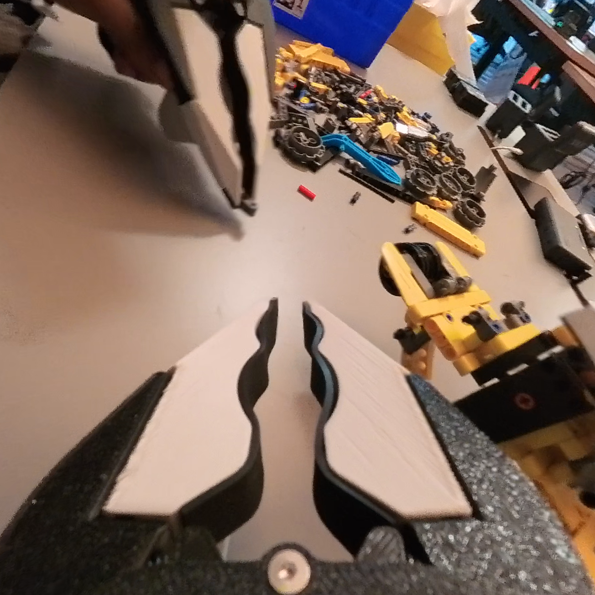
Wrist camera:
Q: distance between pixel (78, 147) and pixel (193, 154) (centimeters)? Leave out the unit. 7.7
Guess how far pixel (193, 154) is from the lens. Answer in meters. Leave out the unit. 0.294
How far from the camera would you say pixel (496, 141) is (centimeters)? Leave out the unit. 67.1
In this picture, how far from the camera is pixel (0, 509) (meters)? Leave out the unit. 0.125
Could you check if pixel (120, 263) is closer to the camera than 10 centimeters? nope
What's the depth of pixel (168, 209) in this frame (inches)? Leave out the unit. 9.8
